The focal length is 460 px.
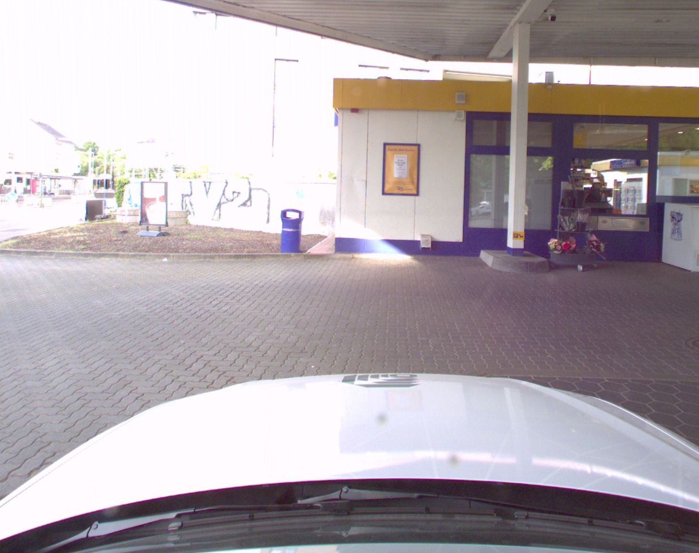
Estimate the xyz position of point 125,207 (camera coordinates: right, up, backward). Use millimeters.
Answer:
(-10822, 3348, -22612)

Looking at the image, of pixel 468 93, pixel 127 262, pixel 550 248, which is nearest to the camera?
pixel 550 248

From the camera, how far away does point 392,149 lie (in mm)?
9006

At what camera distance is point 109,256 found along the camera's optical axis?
1026 cm

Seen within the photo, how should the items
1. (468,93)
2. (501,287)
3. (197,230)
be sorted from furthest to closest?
(197,230) > (468,93) > (501,287)

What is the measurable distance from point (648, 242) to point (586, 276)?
266cm

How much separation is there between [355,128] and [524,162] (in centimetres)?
353

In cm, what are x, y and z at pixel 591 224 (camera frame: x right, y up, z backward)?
(489, 102, -894)

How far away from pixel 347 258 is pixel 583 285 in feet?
14.1

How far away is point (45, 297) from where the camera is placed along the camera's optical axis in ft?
22.8

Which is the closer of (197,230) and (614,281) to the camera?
(614,281)

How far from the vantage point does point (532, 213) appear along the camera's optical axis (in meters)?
9.06

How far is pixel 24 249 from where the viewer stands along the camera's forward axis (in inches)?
451

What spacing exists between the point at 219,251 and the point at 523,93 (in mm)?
6900

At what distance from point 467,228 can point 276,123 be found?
32990 mm

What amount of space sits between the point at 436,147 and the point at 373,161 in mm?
1330

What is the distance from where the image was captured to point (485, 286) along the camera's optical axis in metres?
6.81

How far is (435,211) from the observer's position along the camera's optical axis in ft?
30.1

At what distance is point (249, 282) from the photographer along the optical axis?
747 cm

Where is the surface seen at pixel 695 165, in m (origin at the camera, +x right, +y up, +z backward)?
(10.34, 3.21, -12.77)

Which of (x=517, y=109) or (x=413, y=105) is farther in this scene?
(x=413, y=105)

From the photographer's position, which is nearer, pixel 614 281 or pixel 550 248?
pixel 614 281

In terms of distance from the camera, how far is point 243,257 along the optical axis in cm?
968
